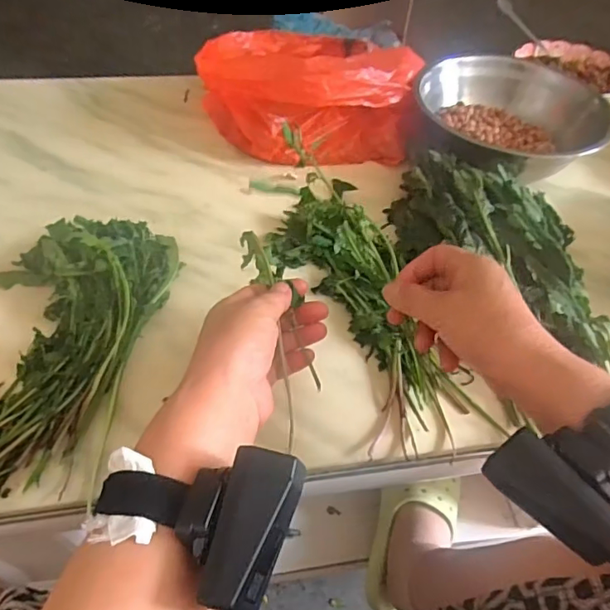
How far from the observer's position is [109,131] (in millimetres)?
659

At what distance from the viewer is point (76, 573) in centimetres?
21.7

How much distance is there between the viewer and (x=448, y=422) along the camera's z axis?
41.7cm

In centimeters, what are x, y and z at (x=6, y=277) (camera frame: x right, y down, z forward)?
(-29.4, -2.7, 48.8)

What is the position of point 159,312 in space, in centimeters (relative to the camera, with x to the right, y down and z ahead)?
(-13.6, 0.7, 46.6)

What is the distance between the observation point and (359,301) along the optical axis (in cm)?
47.8

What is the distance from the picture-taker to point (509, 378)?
0.31 m

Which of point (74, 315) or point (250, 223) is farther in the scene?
point (250, 223)

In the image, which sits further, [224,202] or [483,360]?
[224,202]

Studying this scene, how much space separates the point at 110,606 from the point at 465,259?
0.29 meters

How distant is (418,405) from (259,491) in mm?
224

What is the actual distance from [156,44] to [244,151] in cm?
165.2

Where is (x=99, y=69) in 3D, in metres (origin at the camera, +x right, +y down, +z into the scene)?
(-0.777, -0.890, 1.873)

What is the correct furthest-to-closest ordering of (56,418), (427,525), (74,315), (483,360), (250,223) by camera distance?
1. (427,525)
2. (250,223)
3. (74,315)
4. (56,418)
5. (483,360)

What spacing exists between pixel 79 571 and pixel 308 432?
0.700 feet

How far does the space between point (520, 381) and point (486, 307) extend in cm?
5.2

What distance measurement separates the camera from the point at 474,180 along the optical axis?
532 mm

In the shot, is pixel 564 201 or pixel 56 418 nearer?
pixel 56 418

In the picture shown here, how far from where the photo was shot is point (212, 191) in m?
0.60

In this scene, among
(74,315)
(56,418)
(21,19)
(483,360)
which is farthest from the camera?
(21,19)

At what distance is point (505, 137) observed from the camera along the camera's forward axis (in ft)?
2.21

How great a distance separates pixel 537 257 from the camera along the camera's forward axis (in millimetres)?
490

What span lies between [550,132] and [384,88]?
0.25 metres
